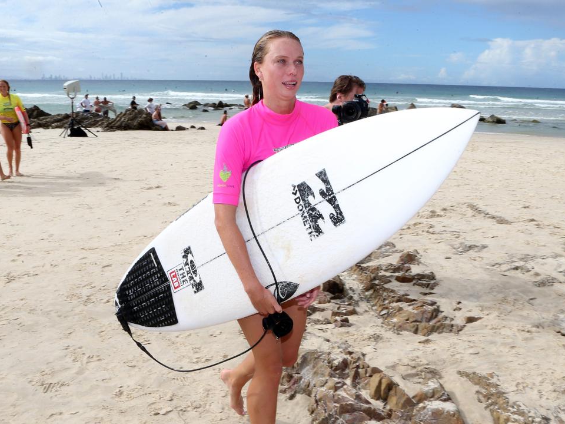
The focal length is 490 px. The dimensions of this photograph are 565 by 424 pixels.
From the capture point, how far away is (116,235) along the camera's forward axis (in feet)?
16.9

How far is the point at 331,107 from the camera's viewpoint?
10.9ft

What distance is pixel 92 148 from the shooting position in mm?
11268

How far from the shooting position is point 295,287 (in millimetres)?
2001

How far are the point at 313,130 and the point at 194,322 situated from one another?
1033 millimetres

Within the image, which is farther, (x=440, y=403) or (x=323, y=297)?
(x=323, y=297)

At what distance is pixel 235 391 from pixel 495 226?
12.3 ft

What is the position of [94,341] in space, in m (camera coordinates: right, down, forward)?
(-1.17, 0.81, 3.13)

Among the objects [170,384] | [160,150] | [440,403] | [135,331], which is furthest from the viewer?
[160,150]

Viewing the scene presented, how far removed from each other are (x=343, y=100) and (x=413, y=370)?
6.23ft

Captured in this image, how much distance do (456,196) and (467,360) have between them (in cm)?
412

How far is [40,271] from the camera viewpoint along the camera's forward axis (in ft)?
13.9

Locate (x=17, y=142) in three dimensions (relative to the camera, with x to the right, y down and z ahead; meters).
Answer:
(-4.17, -1.09, 7.94)

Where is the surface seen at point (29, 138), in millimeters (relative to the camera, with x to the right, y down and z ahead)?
(-4416, -1289, 8771)

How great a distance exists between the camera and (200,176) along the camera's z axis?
8128 mm

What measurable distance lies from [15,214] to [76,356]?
3731 millimetres

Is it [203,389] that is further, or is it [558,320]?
[558,320]

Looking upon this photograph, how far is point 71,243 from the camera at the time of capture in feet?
16.2

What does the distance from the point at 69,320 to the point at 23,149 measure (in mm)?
9139

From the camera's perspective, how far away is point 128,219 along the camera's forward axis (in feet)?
18.7

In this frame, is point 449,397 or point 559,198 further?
point 559,198

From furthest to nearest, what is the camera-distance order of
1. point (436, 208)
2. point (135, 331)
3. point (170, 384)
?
point (436, 208)
point (135, 331)
point (170, 384)

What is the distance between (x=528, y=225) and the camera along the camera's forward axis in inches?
201
